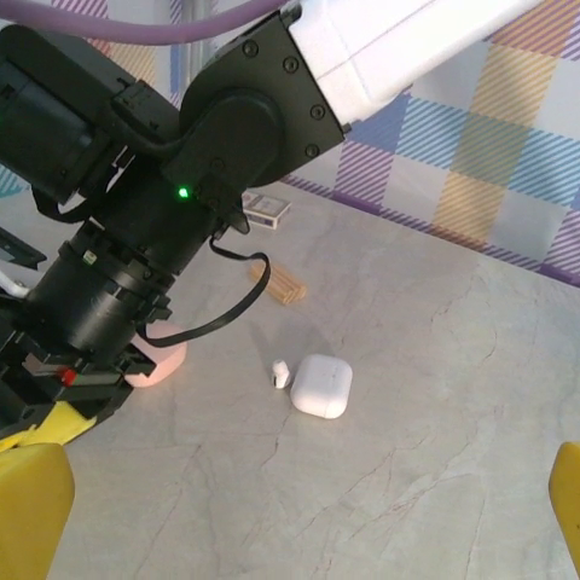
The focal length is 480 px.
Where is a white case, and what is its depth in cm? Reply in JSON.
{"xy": [320, 388], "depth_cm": 36.5}
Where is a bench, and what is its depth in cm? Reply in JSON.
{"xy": [447, 363], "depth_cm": 44.9}
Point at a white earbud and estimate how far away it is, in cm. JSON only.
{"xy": [282, 375], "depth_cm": 38.0}
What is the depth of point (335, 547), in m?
0.285
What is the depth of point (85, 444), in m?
0.315
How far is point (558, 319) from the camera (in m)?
0.551
